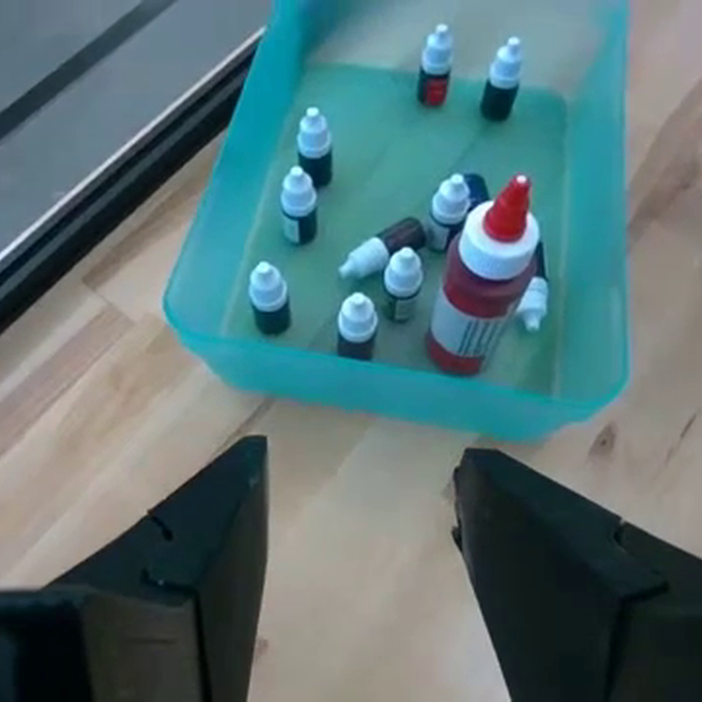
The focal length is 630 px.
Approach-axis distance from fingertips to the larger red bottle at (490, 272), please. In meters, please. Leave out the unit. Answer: 0.137
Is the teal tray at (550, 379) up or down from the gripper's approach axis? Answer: down
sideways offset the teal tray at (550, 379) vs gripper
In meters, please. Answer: right by 0.106
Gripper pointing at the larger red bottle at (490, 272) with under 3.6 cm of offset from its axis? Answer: No
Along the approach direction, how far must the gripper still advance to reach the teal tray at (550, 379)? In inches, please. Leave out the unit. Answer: 7.5
